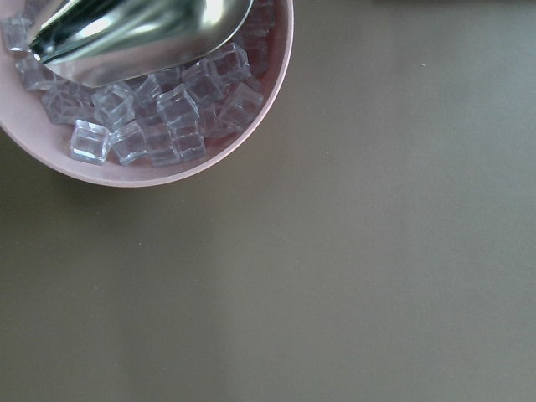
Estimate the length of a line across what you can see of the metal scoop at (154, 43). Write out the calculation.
Physical size: about 12.3 cm
Edge pixels: (30, 43), (222, 43)
Size in the image = 222 - 30 = 192 px
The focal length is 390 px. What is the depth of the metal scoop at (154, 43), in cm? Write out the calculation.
Distance = focal length * physical size / size in the image = 390 * 12.3 / 192 = 25.0 cm
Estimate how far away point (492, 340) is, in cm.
34.0
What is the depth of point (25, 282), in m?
0.33
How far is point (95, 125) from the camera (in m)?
0.27
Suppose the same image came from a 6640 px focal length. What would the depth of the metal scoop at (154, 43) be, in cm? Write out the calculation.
Distance = focal length * physical size / size in the image = 6640 * 12.3 / 192 = 425.4 cm
